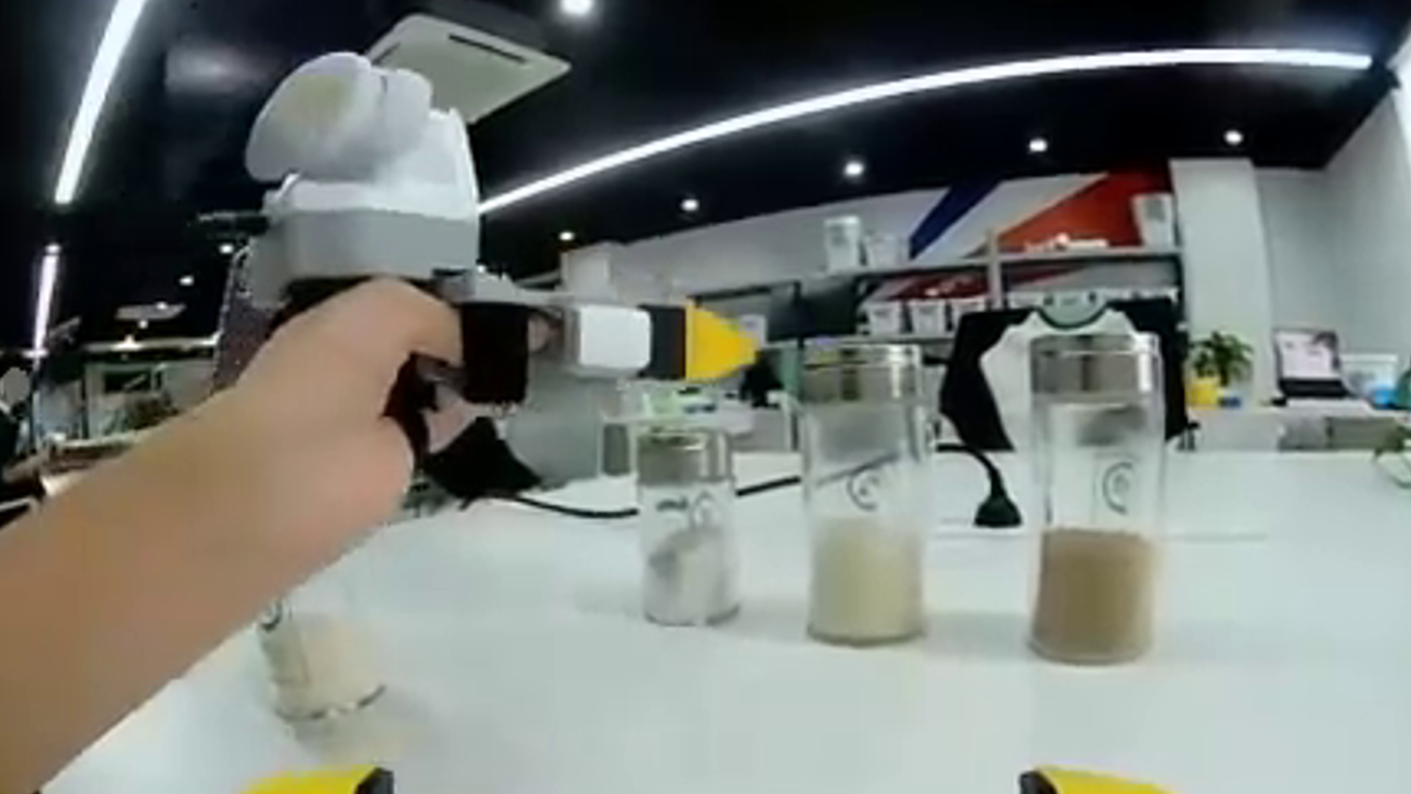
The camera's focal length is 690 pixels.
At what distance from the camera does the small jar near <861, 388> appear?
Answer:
0.9 ft
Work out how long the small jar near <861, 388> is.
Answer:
0.4 ft
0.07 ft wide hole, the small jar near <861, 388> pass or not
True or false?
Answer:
false
